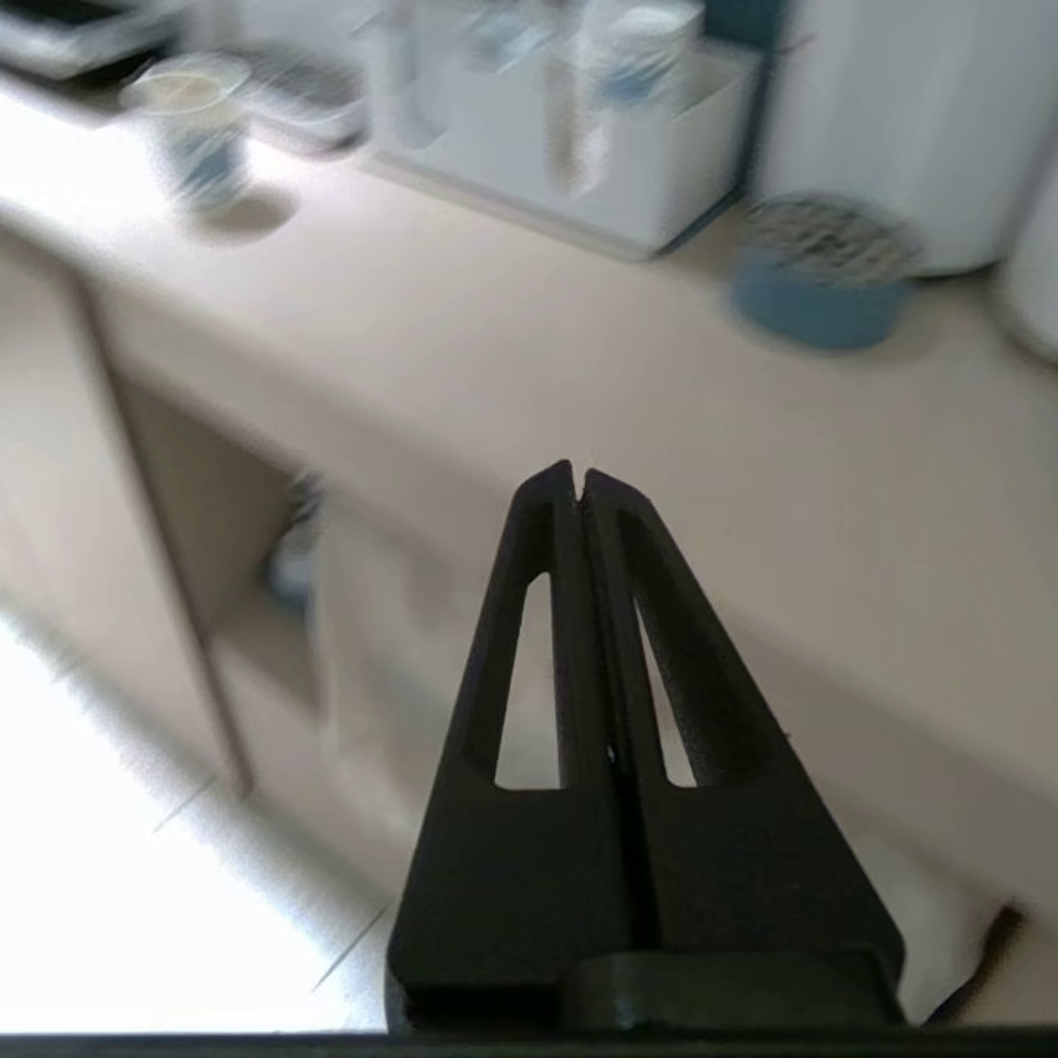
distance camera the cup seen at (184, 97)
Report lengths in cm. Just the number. 69.6
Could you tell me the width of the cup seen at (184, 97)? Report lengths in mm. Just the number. 71
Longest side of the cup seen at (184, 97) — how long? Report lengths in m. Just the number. 0.112
